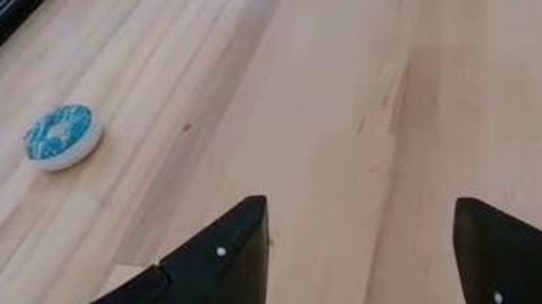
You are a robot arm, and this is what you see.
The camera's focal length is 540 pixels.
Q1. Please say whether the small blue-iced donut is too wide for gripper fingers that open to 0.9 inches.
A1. yep

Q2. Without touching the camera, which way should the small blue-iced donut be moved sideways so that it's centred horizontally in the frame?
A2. right

